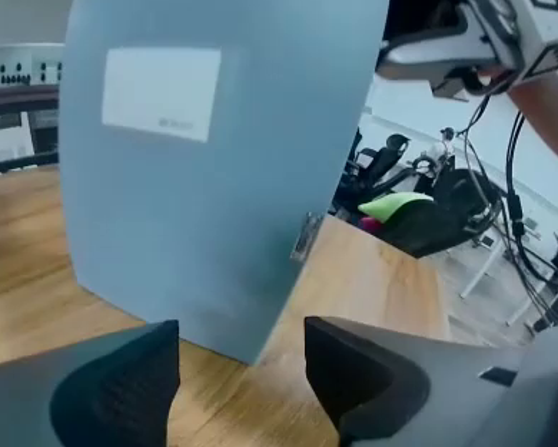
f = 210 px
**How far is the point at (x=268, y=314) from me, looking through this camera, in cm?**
17.4

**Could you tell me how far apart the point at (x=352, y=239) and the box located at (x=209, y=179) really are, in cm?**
48.4

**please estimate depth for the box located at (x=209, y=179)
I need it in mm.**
131

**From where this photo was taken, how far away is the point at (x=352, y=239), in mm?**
550

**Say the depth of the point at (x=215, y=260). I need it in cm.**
15.6

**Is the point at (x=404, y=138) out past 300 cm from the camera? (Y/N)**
N

